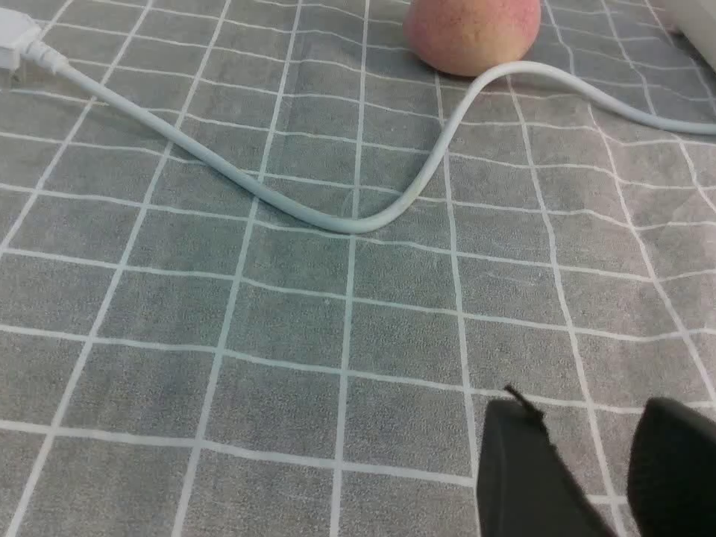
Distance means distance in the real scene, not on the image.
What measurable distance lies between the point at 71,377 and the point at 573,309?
0.202 m

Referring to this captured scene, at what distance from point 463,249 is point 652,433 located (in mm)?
198

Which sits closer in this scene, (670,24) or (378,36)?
(378,36)

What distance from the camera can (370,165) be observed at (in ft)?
1.118

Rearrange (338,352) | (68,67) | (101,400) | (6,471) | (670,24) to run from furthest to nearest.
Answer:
(670,24) → (68,67) → (338,352) → (101,400) → (6,471)

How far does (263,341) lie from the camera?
24.7 cm

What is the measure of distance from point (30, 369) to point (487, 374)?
163 millimetres

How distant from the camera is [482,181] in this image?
1.144ft

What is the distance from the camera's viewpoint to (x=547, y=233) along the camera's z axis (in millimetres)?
328

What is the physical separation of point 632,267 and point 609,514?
0.133 meters

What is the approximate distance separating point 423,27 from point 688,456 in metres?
0.343

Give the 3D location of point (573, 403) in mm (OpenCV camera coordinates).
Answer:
(81, 51, 257)

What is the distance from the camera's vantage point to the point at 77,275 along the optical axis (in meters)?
0.252

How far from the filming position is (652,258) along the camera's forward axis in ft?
1.079

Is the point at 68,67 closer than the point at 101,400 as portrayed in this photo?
No

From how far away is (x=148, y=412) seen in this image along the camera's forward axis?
0.217m

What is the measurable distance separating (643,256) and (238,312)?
0.197m

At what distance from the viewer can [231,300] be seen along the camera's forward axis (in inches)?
10.19

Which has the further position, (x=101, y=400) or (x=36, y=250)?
(x=36, y=250)

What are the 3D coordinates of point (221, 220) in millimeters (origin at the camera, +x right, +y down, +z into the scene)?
(-59, -21, 290)

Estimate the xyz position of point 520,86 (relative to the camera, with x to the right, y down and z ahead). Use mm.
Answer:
(100, -113, 425)

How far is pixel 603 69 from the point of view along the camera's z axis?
47.0 centimetres

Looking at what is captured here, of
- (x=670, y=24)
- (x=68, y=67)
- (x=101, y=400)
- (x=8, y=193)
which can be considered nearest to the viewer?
(x=101, y=400)
